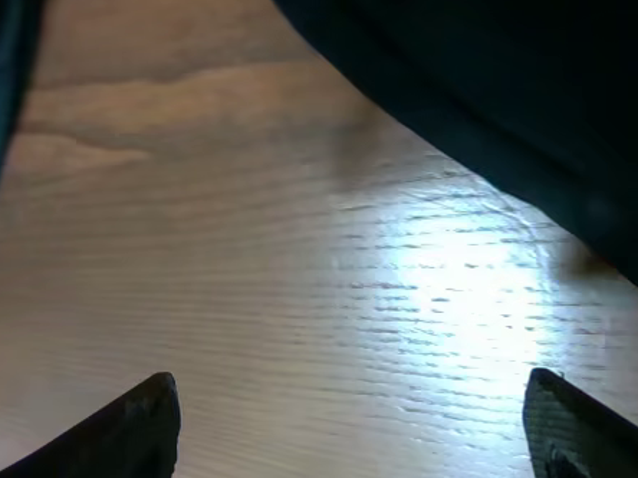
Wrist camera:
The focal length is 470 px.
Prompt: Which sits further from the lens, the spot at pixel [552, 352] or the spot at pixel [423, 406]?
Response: The spot at pixel [423, 406]

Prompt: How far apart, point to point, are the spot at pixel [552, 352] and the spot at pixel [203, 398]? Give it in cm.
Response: Approximately 14.0 centimetres

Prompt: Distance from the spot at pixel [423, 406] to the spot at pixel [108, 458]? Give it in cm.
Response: Approximately 9.8 centimetres

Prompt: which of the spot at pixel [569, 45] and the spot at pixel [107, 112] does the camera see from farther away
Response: The spot at pixel [107, 112]

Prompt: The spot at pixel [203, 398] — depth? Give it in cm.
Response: Approximately 19.6 centimetres

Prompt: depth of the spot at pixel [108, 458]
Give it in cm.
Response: Approximately 7.0 centimetres

